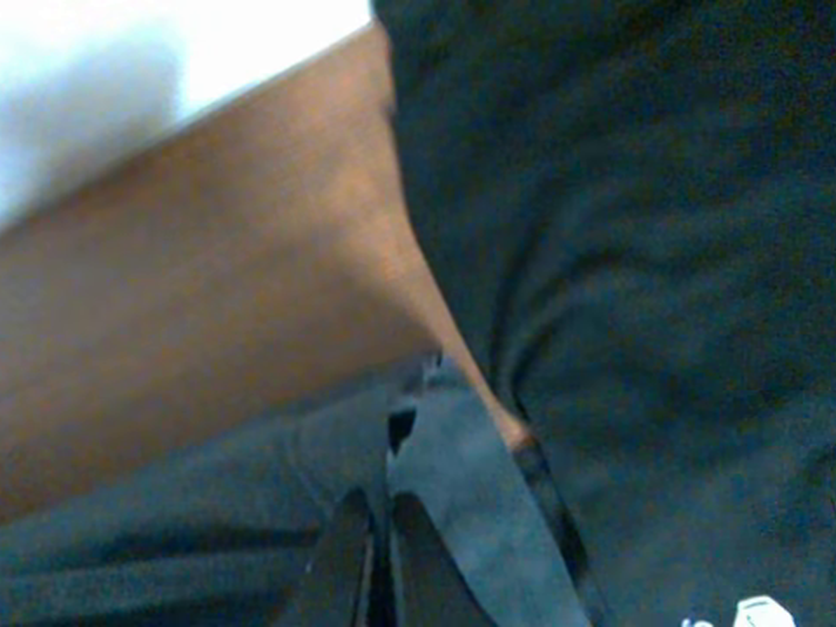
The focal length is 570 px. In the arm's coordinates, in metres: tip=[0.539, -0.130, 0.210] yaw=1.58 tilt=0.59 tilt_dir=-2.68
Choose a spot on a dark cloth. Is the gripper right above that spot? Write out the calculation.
Dark cloth: pixel (673, 154)
Going straight down, the gripper lands at: (494, 414)
Gap right in the picture ≈ 0.087 m
Gap up in the picture ≈ 0.127 m
Picture right, in the arm's axes = (cos(yaw), sin(yaw)) = (cos(1.58), sin(1.58)) = (-0.009, 1.000)
Picture up, in the arm's axes = (-sin(yaw), cos(yaw)) = (-1.000, -0.009)
Move = gap right × picture right + gap up × picture up = 0.087 × (-0.009, 1.000) + 0.127 × (-1.000, -0.009) = (-0.128, 0.086) m
Goal = tip + move = (0.539, -0.130) + (-0.128, 0.086) = (0.411, -0.044) m
Distance to move = √((-0.128)² + 0.086²) = 0.154 m
Lined up (within 0.02 m)? 0.154 ≥ 0.02, so no
